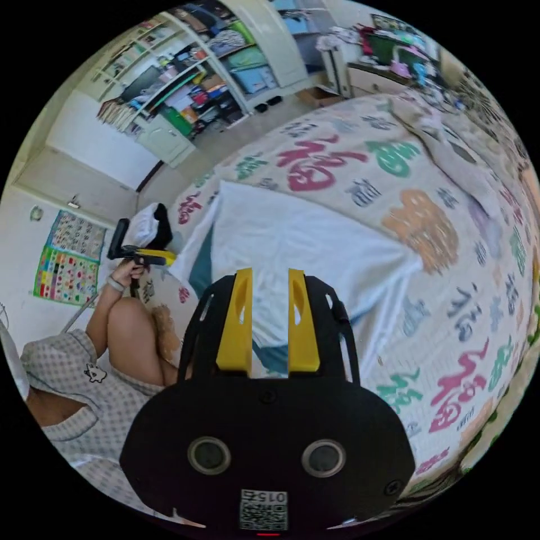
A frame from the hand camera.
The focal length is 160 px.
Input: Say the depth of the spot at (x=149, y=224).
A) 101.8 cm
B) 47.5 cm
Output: B
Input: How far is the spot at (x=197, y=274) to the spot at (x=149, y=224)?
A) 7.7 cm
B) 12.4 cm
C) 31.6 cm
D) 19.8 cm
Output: C
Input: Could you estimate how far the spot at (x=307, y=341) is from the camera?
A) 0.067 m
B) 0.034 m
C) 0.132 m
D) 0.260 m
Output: A
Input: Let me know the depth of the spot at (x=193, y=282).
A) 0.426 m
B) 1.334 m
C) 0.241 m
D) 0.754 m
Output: A
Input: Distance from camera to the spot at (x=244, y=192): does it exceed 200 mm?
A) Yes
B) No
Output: A
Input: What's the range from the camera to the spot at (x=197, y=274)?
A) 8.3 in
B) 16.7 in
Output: B
